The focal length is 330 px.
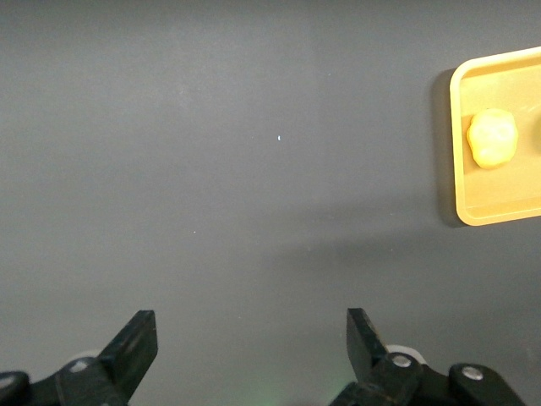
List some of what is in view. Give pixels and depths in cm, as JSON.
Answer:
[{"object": "potato", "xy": [492, 138], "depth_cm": 49.2}]

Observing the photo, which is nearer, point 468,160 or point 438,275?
point 468,160

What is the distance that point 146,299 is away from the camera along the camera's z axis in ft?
1.978

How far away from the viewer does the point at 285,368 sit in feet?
2.077

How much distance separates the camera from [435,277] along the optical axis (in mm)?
590

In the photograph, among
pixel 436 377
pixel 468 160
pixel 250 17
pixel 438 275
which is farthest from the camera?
pixel 438 275

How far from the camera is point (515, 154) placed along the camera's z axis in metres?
0.538

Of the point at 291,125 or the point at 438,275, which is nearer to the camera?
the point at 291,125

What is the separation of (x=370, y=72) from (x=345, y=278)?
0.351 meters

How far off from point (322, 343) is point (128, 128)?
0.517m

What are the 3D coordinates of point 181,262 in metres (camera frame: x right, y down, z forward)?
(-0.164, 0.100, 0.586)

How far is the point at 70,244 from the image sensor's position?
57.9 centimetres

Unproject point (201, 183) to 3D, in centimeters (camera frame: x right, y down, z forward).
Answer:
(-12.1, -3.8, 55.4)

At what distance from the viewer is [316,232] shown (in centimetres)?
57.2

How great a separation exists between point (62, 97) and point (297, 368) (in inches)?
24.96

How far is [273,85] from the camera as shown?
51.9 centimetres

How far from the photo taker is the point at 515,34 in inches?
19.73

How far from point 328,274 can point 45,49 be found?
592mm
